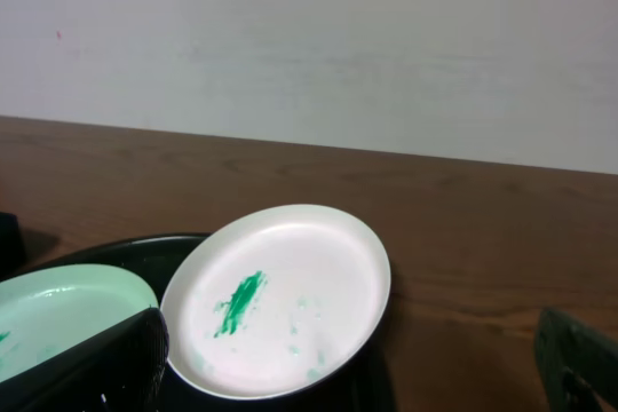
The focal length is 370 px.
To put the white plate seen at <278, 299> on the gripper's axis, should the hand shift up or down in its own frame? down
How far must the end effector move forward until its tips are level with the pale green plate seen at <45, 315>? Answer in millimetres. roughly 168 mm
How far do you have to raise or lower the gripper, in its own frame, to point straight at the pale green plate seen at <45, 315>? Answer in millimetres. down by 141 mm
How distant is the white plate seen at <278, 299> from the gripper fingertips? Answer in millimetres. roughly 216 mm
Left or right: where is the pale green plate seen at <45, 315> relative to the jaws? left
